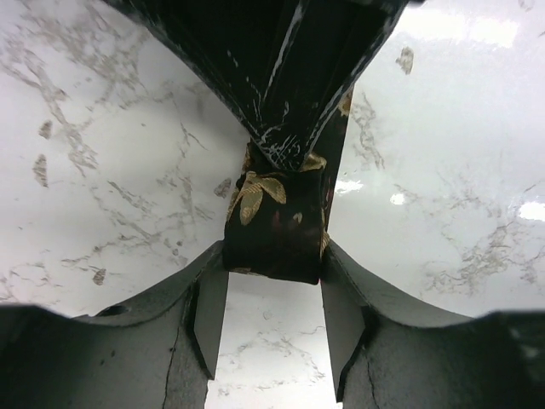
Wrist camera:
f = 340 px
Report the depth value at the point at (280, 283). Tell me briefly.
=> The depth of the point at (280, 283) is 181 millimeters.
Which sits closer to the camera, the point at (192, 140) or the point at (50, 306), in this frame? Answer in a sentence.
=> When the point at (192, 140) and the point at (50, 306) are compared by distance to the camera, the closer is the point at (192, 140).
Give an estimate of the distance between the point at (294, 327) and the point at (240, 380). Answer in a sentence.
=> The straight-line distance between the point at (294, 327) and the point at (240, 380) is 48 millimeters.
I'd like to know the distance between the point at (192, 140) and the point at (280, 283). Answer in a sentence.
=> The point at (192, 140) and the point at (280, 283) are 87 millimeters apart.
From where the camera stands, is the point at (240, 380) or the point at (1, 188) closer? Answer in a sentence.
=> In the comparison between the point at (240, 380) and the point at (1, 188), the closer to the camera is the point at (1, 188).
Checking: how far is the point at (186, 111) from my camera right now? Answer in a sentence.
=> Measured from the camera, the point at (186, 111) is 158 millimeters away.
